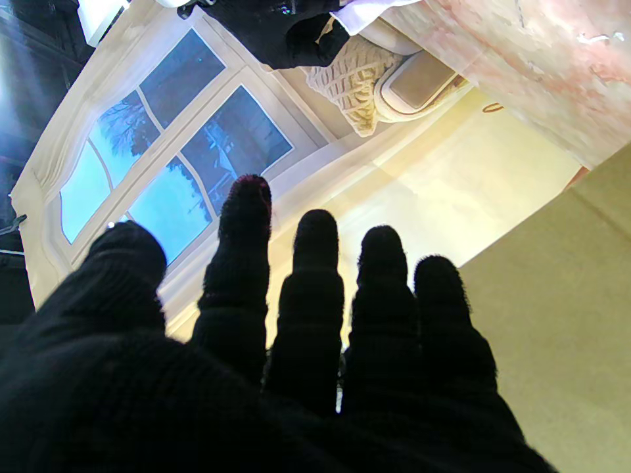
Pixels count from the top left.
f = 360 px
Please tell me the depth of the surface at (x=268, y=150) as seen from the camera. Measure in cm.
70.8 centimeters
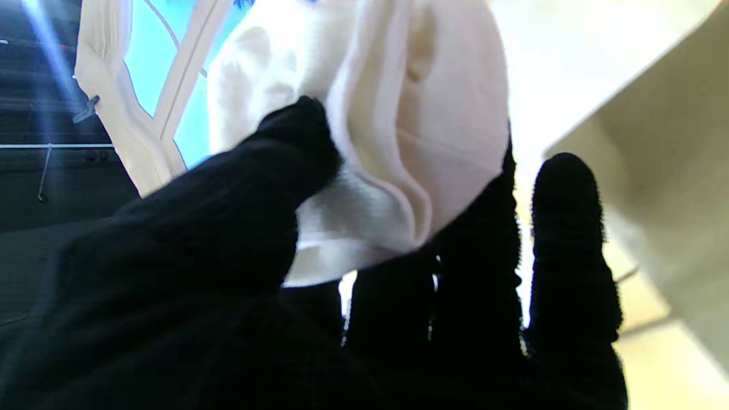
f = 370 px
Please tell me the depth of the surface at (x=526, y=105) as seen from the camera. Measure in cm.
48.0 centimeters
